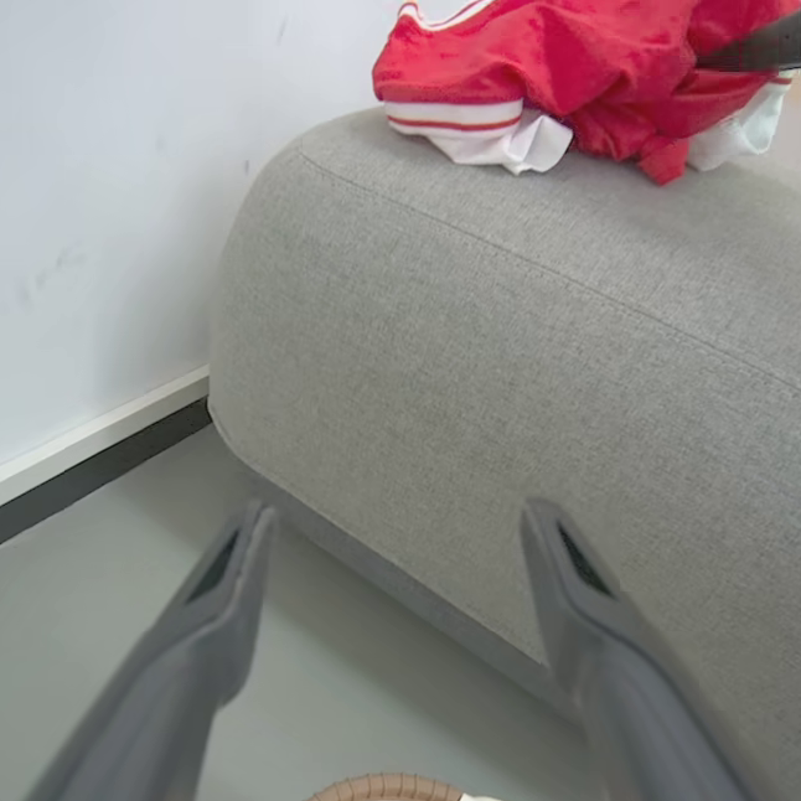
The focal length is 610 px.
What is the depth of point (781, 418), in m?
0.27
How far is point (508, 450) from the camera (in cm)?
32.6
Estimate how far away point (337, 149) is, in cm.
36.2
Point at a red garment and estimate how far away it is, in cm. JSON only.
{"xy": [588, 56], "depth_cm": 30.6}
